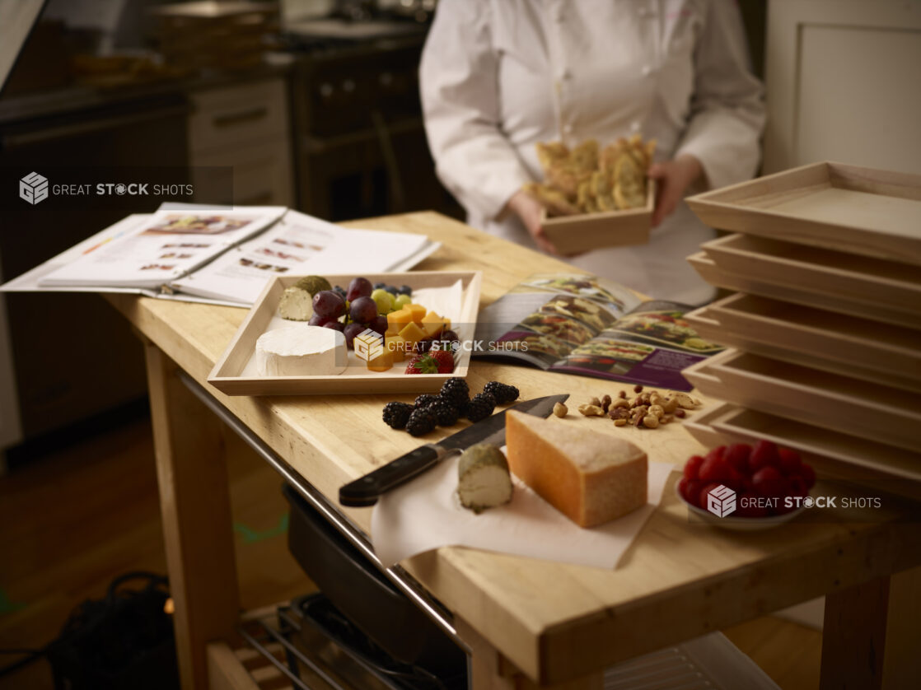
<question>Of the wooden serving tray at 356,371 and the parchment paper at 501,524, which is a longer way from the camera?
(A) the wooden serving tray
(B) the parchment paper</question>
<answer>A</answer>
<question>How long do you think the cheese and fruit platter at 352,334 is?
(A) 0.35 meters
(B) 1.87 meters
(C) 1.07 meters
(D) 0.61 meters</question>
<answer>A</answer>
<question>How long is the wooden serving tray at 356,371 physically?
(A) 0.52 meters
(B) 0.34 meters</question>
<answer>B</answer>
<question>Tell me which of the chef knife at 437,454 and the cheese and fruit platter at 352,334 sits nearer to the lens.
(A) the chef knife
(B) the cheese and fruit platter</question>
<answer>A</answer>
